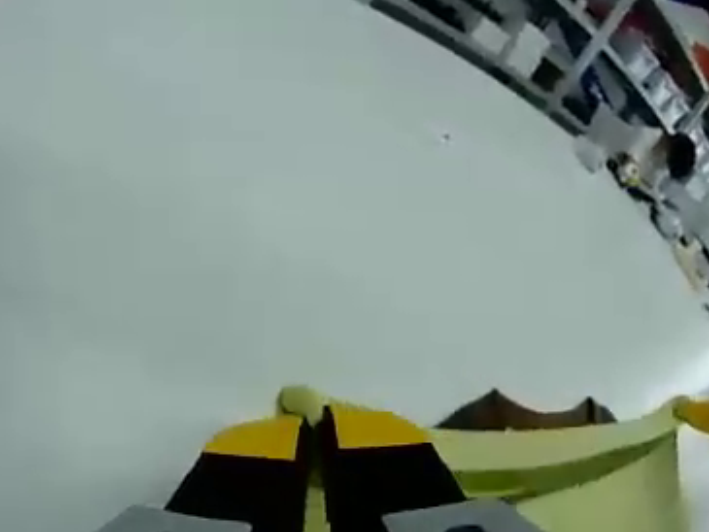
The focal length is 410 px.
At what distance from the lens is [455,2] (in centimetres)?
227.1

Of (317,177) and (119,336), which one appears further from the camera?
(317,177)

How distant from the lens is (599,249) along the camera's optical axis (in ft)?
1.73

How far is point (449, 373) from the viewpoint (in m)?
0.22

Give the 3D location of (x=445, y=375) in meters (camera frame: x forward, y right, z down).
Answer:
(0.214, 0.050, 0.059)

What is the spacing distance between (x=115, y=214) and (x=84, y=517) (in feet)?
0.43

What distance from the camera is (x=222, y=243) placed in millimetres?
191

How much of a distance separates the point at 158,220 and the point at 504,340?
222 millimetres

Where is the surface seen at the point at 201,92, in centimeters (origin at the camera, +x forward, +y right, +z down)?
(26.1, -10.8, -12.3)

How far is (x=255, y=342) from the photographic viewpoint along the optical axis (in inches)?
6.62

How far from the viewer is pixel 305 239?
0.733 feet

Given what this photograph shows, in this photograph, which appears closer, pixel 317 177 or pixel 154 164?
pixel 154 164

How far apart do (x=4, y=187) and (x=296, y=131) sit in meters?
0.20

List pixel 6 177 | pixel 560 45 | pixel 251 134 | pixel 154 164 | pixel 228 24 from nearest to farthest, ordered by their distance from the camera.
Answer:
pixel 6 177, pixel 154 164, pixel 251 134, pixel 228 24, pixel 560 45

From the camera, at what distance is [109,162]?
18.1 centimetres

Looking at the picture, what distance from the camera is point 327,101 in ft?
1.15

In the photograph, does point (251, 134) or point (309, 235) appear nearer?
point (309, 235)

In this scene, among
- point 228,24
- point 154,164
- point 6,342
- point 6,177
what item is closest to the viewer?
point 6,342

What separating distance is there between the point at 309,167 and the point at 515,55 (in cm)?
240.2

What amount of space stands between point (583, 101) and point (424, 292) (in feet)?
11.75

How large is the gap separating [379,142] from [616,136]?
2.30 m

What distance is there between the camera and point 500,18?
2.36m

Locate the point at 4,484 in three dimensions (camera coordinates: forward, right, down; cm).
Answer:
(8.0, -10.5, 7.4)
